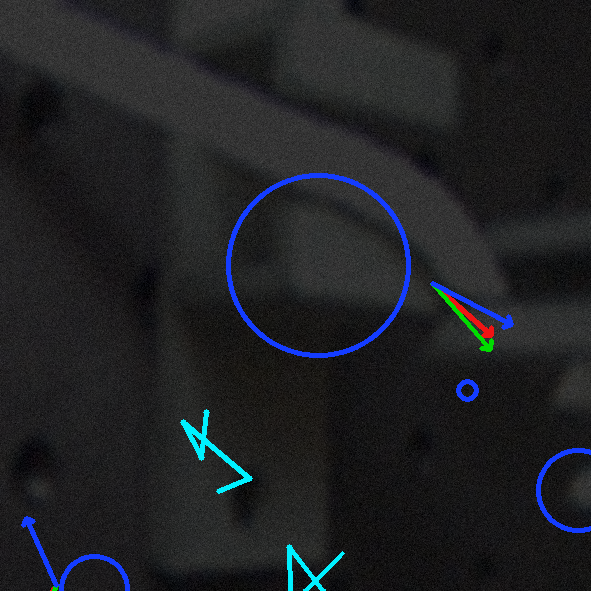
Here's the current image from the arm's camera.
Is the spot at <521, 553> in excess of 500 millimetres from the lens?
no
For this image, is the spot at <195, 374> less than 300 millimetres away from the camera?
yes
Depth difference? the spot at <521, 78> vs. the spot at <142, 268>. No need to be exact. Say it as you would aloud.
forty-seven millimetres
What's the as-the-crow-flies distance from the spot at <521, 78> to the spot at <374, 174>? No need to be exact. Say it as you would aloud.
seventy-six millimetres
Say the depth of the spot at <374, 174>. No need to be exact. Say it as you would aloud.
one hundred thirty-three millimetres
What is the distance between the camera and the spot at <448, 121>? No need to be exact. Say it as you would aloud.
one hundred forty-five millimetres
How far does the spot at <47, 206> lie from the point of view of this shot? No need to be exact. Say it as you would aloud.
one hundred forty millimetres
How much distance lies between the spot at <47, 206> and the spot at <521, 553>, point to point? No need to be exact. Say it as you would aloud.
one hundred four millimetres
